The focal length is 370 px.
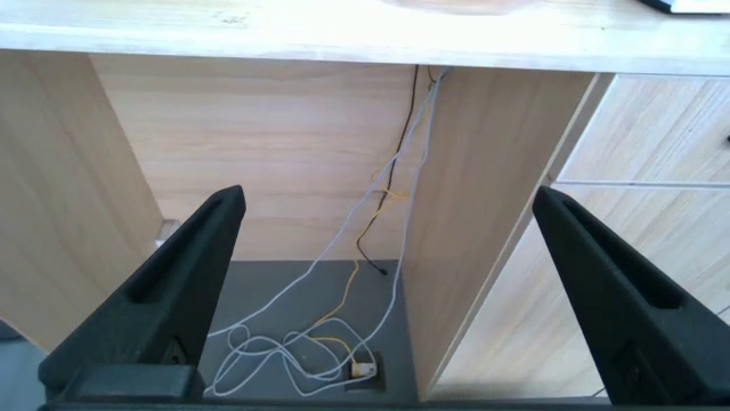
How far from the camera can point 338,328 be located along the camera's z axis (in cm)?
119.3

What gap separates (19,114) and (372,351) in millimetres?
984

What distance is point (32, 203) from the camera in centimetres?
67.4

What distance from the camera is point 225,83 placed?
868 mm

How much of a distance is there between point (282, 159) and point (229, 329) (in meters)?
0.56

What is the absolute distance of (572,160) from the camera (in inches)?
14.95

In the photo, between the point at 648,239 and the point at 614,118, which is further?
the point at 648,239

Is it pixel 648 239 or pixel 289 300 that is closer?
pixel 648 239

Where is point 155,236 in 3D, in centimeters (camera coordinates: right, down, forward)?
(-61.4, 6.9, 110.8)

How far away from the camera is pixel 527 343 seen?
71.7cm

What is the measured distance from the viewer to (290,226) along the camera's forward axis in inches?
48.15

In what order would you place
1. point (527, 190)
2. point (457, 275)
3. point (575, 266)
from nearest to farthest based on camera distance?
point (575, 266) < point (527, 190) < point (457, 275)

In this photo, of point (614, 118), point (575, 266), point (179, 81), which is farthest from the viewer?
point (179, 81)

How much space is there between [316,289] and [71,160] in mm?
760

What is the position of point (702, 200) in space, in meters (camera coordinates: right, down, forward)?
(0.376, -0.015, 0.429)

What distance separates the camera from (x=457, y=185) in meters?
0.74

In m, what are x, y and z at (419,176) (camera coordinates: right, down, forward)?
(0.147, -0.101, 1.051)

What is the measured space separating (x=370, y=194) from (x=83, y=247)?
2.306 feet

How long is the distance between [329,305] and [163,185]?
0.61m

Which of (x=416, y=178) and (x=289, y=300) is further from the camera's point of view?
(x=289, y=300)

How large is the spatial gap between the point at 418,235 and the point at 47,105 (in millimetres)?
870

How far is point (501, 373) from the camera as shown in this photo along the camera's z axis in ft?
2.79

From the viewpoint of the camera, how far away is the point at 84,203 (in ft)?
2.64
